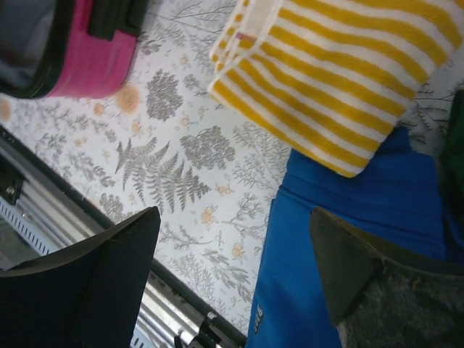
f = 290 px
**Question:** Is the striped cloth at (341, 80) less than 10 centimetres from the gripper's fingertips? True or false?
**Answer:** False.

